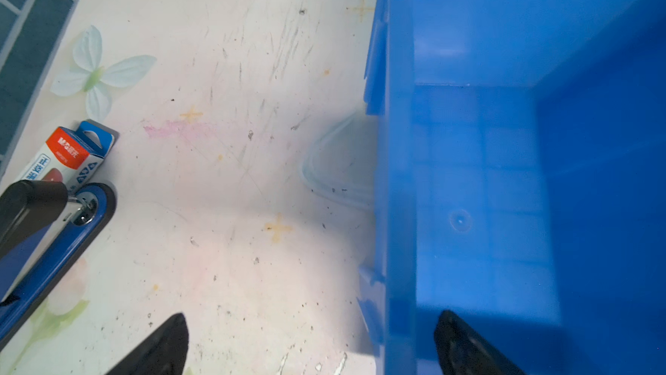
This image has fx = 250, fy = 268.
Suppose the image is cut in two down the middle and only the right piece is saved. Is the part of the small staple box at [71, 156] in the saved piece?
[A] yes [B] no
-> B
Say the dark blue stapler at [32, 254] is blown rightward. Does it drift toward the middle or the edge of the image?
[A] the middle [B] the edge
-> A
